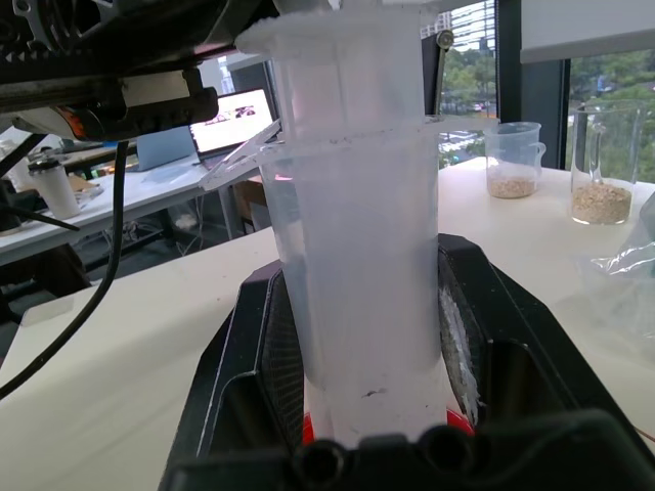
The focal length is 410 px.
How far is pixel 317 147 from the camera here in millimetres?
69

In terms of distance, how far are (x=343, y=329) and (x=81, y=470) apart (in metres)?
0.26

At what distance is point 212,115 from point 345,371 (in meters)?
0.08

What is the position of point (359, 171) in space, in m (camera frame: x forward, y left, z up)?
(0.070, -0.007, 0.013)

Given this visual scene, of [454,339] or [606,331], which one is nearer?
[454,339]

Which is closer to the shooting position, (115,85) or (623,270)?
(115,85)

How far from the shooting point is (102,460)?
0.837 ft

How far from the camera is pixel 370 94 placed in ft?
0.23

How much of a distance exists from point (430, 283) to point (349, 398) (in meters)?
0.03

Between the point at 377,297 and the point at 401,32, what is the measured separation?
4.7 cm

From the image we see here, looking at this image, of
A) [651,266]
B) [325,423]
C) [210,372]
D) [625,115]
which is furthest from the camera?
[625,115]

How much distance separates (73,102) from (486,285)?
0.337 feet

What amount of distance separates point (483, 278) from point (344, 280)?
0.02 m

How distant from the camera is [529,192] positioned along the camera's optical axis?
1.914 feet

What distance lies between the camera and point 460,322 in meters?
0.07

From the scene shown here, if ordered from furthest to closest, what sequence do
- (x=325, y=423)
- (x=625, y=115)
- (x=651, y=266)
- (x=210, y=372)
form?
(x=625, y=115)
(x=651, y=266)
(x=325, y=423)
(x=210, y=372)

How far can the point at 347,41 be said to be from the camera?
66 millimetres

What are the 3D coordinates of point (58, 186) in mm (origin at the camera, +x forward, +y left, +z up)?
(1094, 720, 163)

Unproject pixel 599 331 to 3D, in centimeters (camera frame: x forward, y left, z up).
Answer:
(30.5, -21.2, -6.6)

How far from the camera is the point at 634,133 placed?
16.56 inches

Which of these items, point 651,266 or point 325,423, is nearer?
point 325,423

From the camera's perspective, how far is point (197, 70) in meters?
0.11

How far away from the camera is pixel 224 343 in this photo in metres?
0.07
